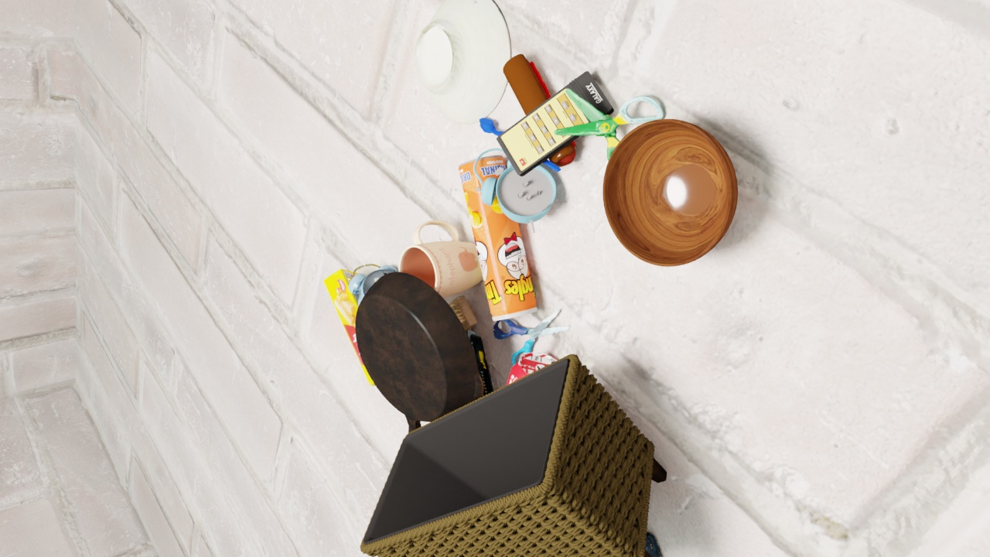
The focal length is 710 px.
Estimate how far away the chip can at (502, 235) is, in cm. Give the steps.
Opposite edges: (480, 157), (516, 317)
Physical size parallel to the image plane ~ 21.8 cm
Size in pixels = sqrt((516 - 480)**2 + (317 - 157)**2) = 164 px
Distance from the camera = focal length * physical size / size in pixels = 710 * 21.8 / 164 = 94.4 cm
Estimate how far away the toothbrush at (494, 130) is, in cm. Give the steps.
Opposite edges: (479, 120), (561, 167)
Physical size parallel to the image plane ~ 11.9 cm
Size in pixels = sqrt((561 - 479)**2 + (167 - 120)**2) = 95 px
Distance from the camera = focal length * physical size / size in pixels = 710 * 11.9 / 95 = 88.9 cm
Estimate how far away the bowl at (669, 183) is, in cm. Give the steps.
Opposite edges: (669, 119), (669, 266)
Physical size parallel to the image plane ~ 15.2 cm
Size in pixels = 266 - 119 = 147 px
Distance from the camera = focal length * physical size / size in pixels = 710 * 15.2 / 147 = 73.4 cm
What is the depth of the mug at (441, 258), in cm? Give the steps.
Opposite edges: (413, 236), (483, 279)
Physical size parallel to the image plane ~ 11.6 cm
Size in pixels = sqrt((483 - 413)**2 + (279 - 236)**2) = 82 px
Distance from the camera = focal length * physical size / size in pixels = 710 * 11.6 / 82 = 100.4 cm
